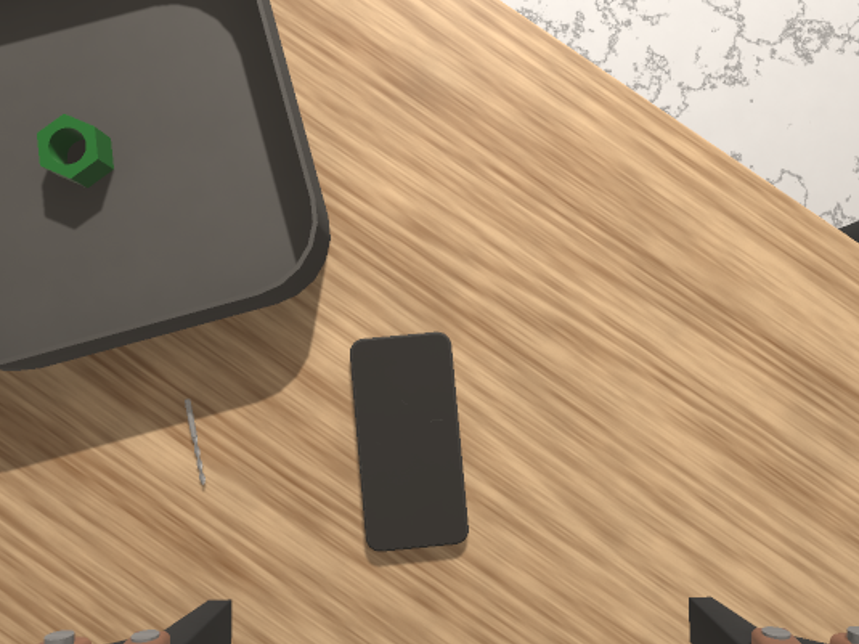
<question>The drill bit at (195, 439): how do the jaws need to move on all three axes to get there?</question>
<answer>Left 182 millimetres, up 13 millimetres and forward 293 millimetres.</answer>
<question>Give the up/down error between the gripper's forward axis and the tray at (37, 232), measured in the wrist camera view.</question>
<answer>Up 157 millimetres.</answer>
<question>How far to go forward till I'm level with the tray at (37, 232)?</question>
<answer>Approx. 291 millimetres.</answer>
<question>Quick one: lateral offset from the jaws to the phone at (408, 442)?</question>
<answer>Left 35 millimetres.</answer>
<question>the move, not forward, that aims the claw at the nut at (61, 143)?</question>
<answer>Left 272 millimetres and up 216 millimetres.</answer>
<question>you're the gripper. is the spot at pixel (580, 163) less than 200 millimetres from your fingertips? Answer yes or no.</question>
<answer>No.</answer>
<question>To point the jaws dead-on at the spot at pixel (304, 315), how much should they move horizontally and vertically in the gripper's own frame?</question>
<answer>Left 108 millimetres and up 99 millimetres.</answer>
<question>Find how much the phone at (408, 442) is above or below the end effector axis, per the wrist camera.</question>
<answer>Up 12 millimetres.</answer>
